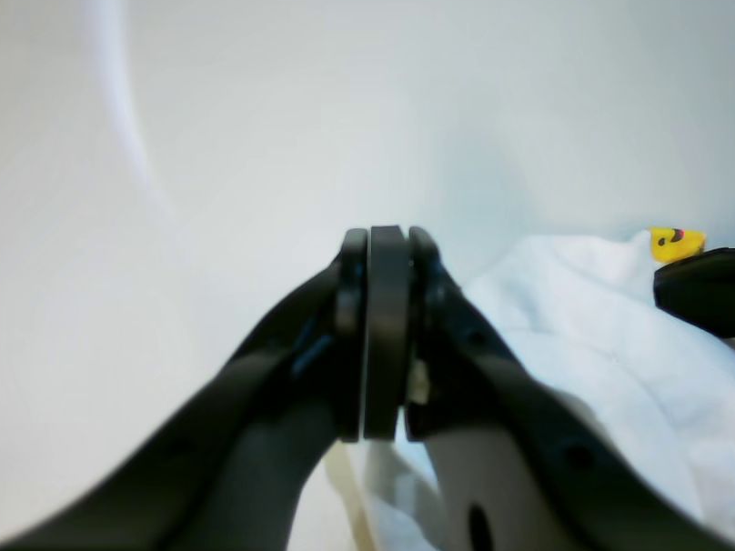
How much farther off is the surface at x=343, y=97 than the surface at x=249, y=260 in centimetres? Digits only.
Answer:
3.6
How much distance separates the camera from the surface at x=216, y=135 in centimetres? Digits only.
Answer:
23.6
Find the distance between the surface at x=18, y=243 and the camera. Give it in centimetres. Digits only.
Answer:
20.4
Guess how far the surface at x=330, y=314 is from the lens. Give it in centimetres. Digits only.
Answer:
9.2
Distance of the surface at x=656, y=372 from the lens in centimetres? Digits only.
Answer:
22.6
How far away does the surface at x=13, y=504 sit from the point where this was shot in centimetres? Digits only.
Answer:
17.7
